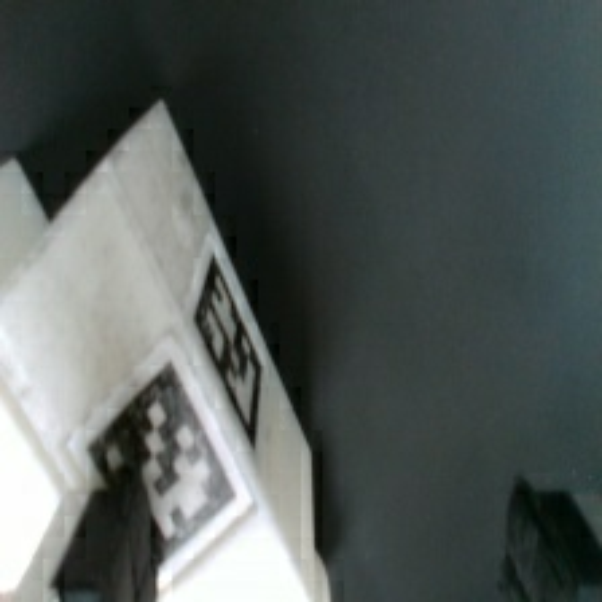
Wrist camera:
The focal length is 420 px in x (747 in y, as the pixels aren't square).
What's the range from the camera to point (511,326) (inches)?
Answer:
roughly 4.2 in
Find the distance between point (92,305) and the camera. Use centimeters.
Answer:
roughly 7.1 cm
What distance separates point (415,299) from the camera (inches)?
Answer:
roughly 4.1 in
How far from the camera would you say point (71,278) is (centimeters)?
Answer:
roughly 7.0 cm
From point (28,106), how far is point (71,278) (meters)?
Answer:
roughly 0.040 m
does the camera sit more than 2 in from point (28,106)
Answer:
yes
